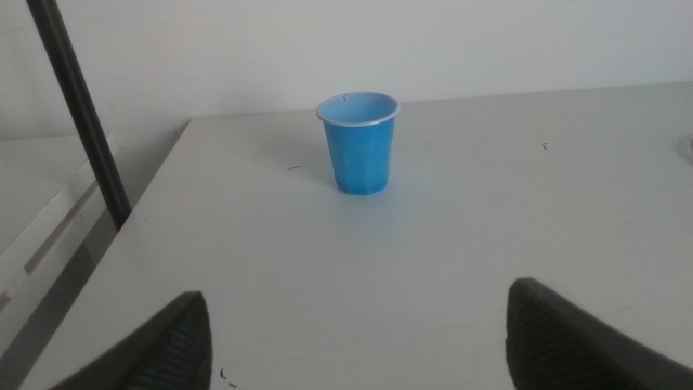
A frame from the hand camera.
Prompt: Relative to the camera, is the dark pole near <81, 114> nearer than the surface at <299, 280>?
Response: No.

